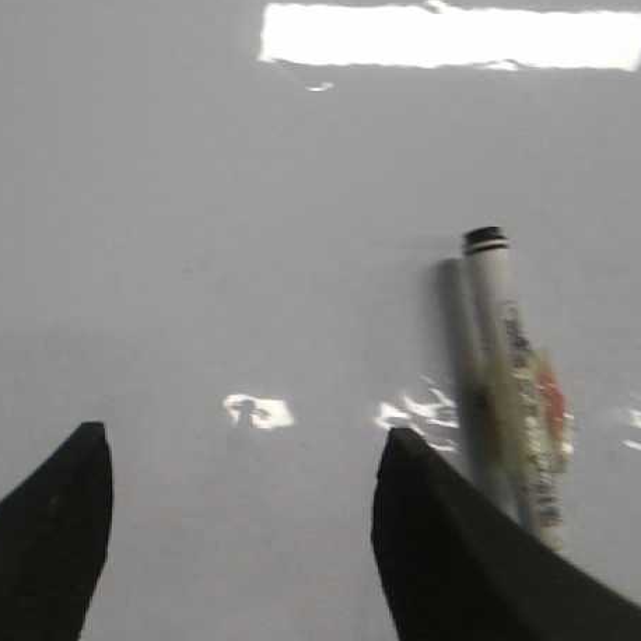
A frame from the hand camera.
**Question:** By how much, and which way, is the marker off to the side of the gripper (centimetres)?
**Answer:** 9.7 cm to the right.

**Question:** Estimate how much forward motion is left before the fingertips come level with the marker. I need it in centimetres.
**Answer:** ~10.0 cm.

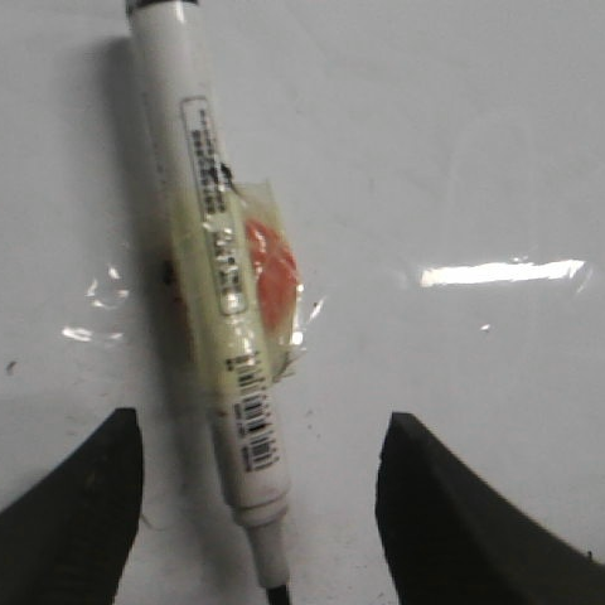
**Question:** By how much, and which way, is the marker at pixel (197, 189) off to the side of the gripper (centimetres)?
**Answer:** 1.4 cm to the left.

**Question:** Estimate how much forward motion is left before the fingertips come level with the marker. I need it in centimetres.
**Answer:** ~3.0 cm.

